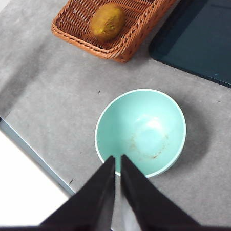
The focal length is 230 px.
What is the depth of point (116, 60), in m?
0.406
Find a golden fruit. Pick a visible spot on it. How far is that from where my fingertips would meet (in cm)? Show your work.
Where the fingertips would meet: pixel (118, 162), depth ≈ 12.3 cm
Golden fruit: pixel (107, 21), depth ≈ 41.2 cm
Forward = object depth - fingertip depth = 41.2 - 12.3 = 28.9 cm
Right of the fingertips ≈ -1.8 cm
Down from the fingertips ≈ -18.2 cm
Total distance = sqrt(forward^2 + right^2 + down^2) = sqrt(28.9^2 + (-1.8)^2 + (-18.2)^2) = 34.2 cm
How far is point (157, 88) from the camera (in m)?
0.371
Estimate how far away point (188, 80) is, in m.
0.356
